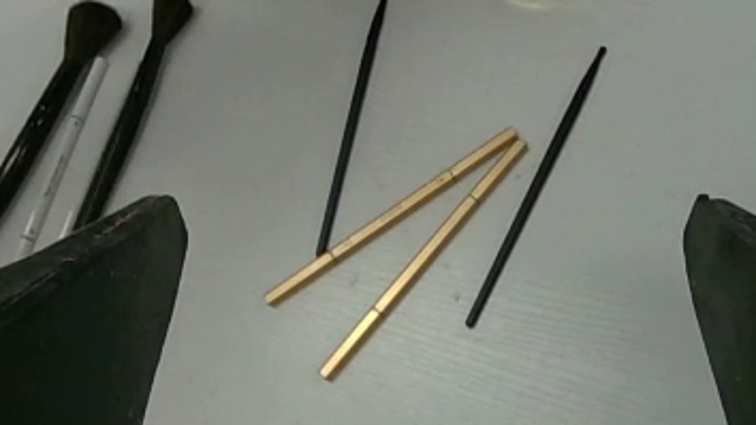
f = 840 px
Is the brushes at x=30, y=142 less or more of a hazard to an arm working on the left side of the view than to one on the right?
more

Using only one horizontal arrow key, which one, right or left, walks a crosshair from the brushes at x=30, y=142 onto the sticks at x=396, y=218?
right

